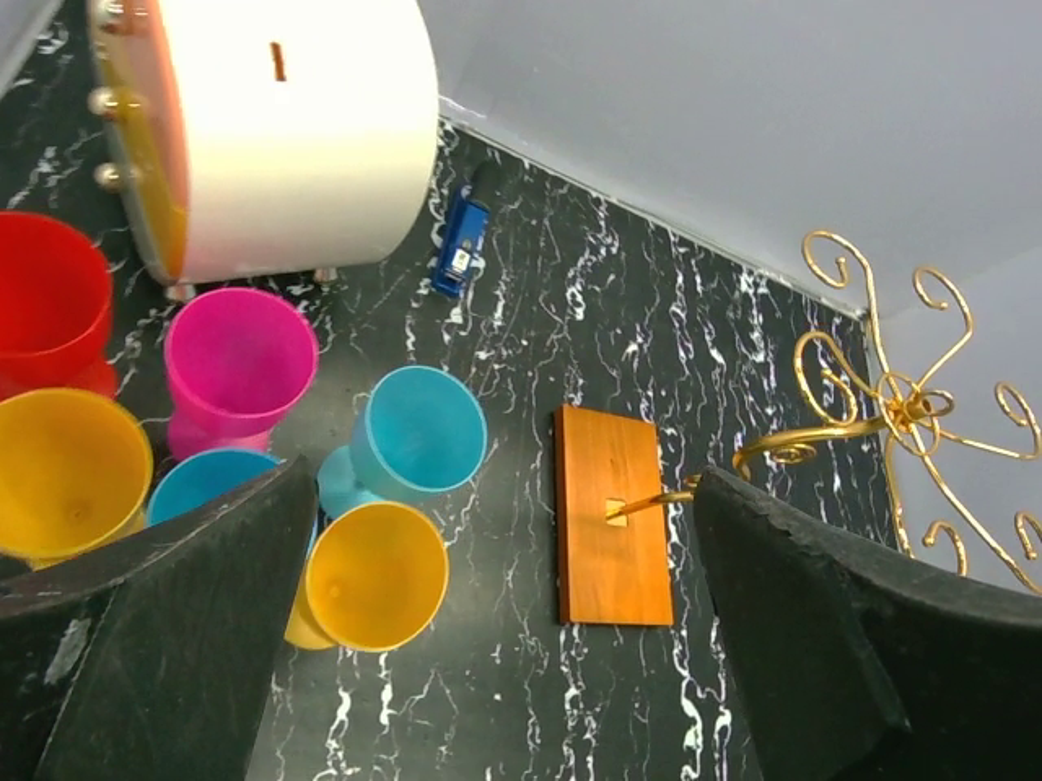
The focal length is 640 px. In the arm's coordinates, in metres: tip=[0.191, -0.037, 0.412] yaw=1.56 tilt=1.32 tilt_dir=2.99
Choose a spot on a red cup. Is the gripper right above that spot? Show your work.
Red cup: pixel (56, 280)
Where the gripper would land: (248, 610)
Error right in the picture ~ -0.153 m
Error up in the picture ~ 0.167 m
Picture right, in the arm's axes = (cos(yaw), sin(yaw)) = (cos(1.56), sin(1.56)) = (0.011, 1.000)
Picture up, in the arm's axes = (-sin(yaw), cos(yaw)) = (-1.000, 0.011)
Move = error right * picture right + error up * picture up = -0.153 * (0.011, 1.000) + 0.167 * (-1.000, 0.011) = (-0.169, -0.151) m
New position = tip + move = (0.191, -0.037) + (-0.169, -0.151) = (0.022, -0.188) m
Distance to move = sqrt((-0.169)**2 + (-0.151)**2) = 0.227 m
Lined up (within 0.02 m)? 0.227 >= 0.02, so no
